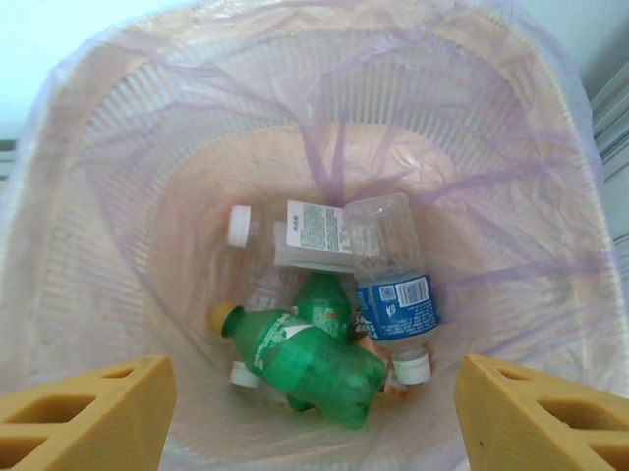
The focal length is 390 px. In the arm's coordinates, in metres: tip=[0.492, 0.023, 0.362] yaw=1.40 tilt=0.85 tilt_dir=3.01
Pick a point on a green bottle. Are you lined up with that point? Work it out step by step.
Green bottle: pixel (305, 368)
Going straight down, the gripper lands at: (329, 383)
Offset right in the image ≈ -0.019 m
Offset up in the image ≈ 0.012 m
Image right, in the arm's axes = (cos(yaw), sin(yaw)) = (cos(1.40), sin(1.40)) = (0.170, 0.985)
Image up, in the arm's axes = (-sin(yaw), cos(yaw)) = (-0.985, 0.170)
Move = offset right × image right + offset up × image up = -0.019 × (0.170, 0.985) + 0.012 × (-0.985, 0.170) = (-0.015, -0.017) m
New position = tip + move = (0.492, 0.023) + (-0.015, -0.017) = (0.477, 0.006) m
Length of the move = √((-0.015)² + (-0.017)²) = 0.023 m
Lined up (within 0.02 m)? 0.023 ≥ 0.02, so no
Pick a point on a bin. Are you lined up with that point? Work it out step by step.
Bin: pixel (98, 196)
Going straight down, the gripper lands at: (329, 383)
Offset right in the image ≈ -0.124 m
Offset up in the image ≈ 0.095 m
Image right, in the arm's axes = (cos(yaw), sin(yaw)) = (cos(1.40), sin(1.40)) = (0.170, 0.985)
Image up, in the arm's axes = (-sin(yaw), cos(yaw)) = (-0.985, 0.170)
Move = offset right × image right + offset up × image up = -0.124 × (0.170, 0.985) + 0.095 × (-0.985, 0.170) = (-0.115, -0.106) m
New position = tip + move = (0.492, 0.023) + (-0.115, -0.106) = (0.377, -0.083) m
Length of the move = √((-0.115)² + (-0.106)²) = 0.156 m
Lined up (within 0.02 m)? 0.156 ≥ 0.02, so no
